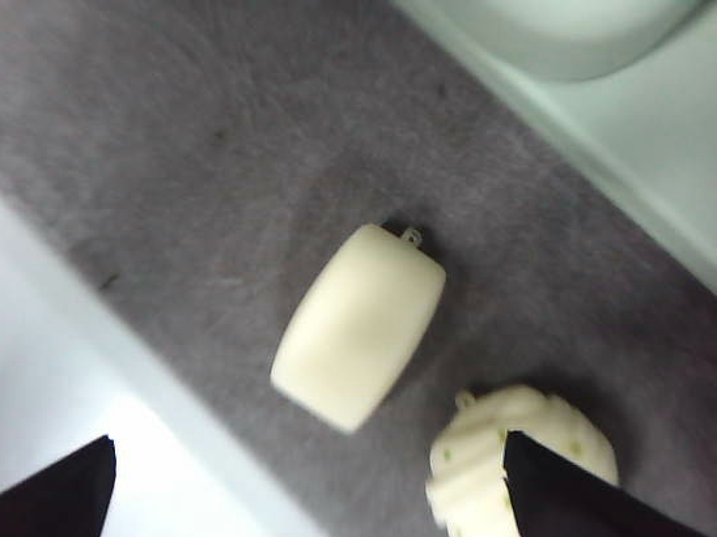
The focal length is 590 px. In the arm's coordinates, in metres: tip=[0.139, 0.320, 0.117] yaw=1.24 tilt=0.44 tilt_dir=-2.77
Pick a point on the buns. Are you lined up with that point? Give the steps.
Buns: at (360, 328)
Spot straight below the gripper: (365, 403)
Gap right in the image: about -0.001 m
Gap up in the image: about 0.023 m
Image right, in the arm's axes = (cos(yaw), sin(yaw)) = (cos(1.24), sin(1.24)) = (0.325, 0.946)
Image up, in the arm's axes = (-sin(yaw), cos(yaw)) = (-0.946, 0.325)
Move = gap right * image right + gap up * image up = -0.001 * (0.325, 0.946) + 0.023 * (-0.946, 0.325) = (-0.022, 0.007) m
Goal = tip + move = (0.139, 0.320) + (-0.022, 0.007) = (0.117, 0.327) m
Distance to move = sqrt((-0.022)^2 + 0.007^2) = 0.023 m
Lined up (within 0.02 m)? 0.023 >= 0.02, so no
